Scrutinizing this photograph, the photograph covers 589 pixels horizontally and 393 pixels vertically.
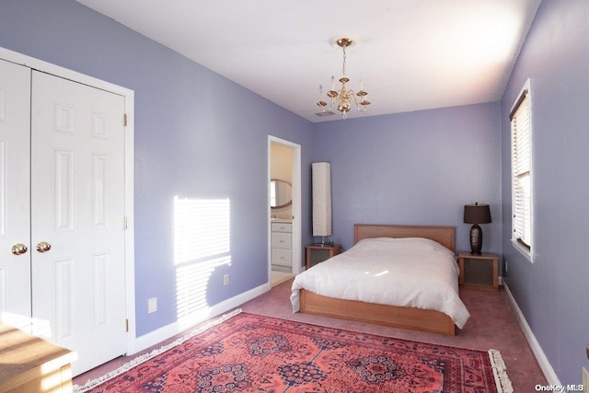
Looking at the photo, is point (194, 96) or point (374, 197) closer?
point (194, 96)

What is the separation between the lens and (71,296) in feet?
7.52

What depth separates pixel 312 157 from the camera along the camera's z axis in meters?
5.89

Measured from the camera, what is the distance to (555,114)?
2047 mm

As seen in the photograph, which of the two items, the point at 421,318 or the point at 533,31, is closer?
the point at 533,31

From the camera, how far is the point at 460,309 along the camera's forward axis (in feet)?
9.54

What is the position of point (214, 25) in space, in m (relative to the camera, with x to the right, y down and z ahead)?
(-0.61, -1.31, 2.63)

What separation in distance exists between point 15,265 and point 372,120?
4.77m

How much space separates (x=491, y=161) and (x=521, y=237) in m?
1.69

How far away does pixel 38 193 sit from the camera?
211 cm

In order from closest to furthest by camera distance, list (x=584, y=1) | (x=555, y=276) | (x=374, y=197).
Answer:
1. (x=584, y=1)
2. (x=555, y=276)
3. (x=374, y=197)

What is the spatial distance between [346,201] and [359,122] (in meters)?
1.28

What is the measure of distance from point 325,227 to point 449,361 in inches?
125

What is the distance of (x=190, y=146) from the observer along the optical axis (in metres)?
3.27

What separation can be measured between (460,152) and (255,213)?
3.04m

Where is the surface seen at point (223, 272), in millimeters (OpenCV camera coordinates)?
(-766, 820, 3697)

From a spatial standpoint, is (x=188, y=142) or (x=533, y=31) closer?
(x=533, y=31)

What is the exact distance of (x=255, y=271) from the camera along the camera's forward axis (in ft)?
14.0

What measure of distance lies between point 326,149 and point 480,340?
12.2 ft

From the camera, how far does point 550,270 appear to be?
215 cm

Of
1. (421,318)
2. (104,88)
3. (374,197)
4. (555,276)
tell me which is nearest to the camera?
(555,276)

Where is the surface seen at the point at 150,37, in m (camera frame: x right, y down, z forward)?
(-1.19, -1.31, 2.84)

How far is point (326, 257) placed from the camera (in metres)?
5.43
